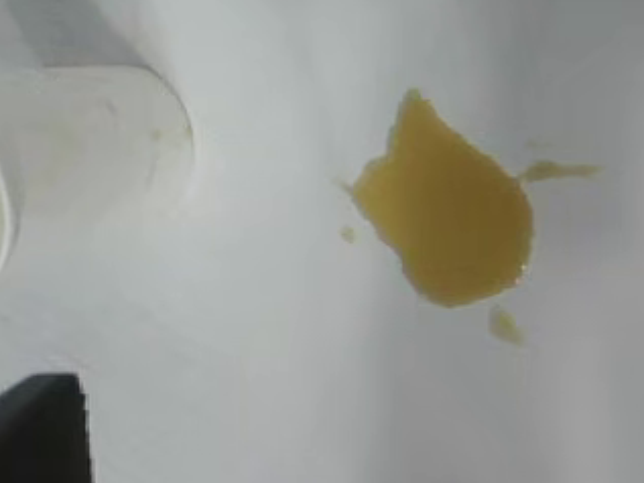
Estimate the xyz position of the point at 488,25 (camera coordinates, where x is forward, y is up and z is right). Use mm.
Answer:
(266, 57, 43)

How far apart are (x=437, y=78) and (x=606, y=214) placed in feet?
0.193

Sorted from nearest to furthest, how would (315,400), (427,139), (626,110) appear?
(626,110)
(427,139)
(315,400)

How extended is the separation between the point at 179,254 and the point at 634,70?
0.164 m

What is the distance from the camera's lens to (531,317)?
27.8cm

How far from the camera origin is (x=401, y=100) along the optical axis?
0.940 feet

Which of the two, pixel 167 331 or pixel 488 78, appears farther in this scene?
pixel 167 331

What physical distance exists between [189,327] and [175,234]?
0.031 m

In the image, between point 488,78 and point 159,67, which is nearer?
point 488,78

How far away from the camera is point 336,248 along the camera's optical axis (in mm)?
310

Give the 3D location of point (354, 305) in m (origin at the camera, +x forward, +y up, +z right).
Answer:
(0.311, -0.019, 0.010)

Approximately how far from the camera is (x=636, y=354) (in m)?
0.262

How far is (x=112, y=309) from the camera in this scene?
0.368 metres

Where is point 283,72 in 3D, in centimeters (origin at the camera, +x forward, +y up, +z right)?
(30.7, 5.0, -1.1)

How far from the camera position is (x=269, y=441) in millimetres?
340

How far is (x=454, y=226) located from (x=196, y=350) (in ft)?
0.354

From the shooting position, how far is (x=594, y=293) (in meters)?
0.266

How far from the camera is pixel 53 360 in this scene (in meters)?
0.390

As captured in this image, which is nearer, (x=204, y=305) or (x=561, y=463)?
(x=561, y=463)

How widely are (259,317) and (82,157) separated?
0.076m

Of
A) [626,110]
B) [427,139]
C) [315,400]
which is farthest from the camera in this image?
[315,400]

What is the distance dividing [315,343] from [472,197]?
0.241 feet

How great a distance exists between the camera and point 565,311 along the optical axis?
0.891 ft
